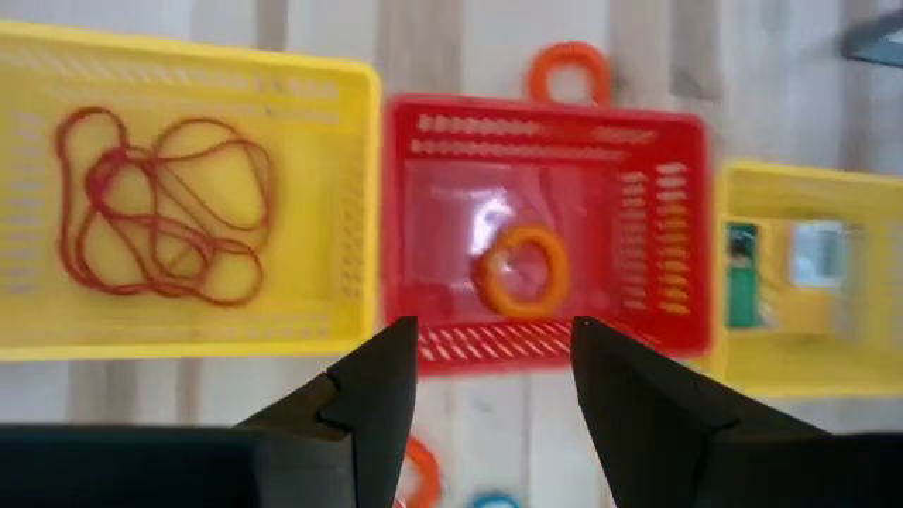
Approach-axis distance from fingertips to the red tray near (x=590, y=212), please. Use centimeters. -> 15.6
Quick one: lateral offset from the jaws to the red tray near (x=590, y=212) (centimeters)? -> 6.8 right
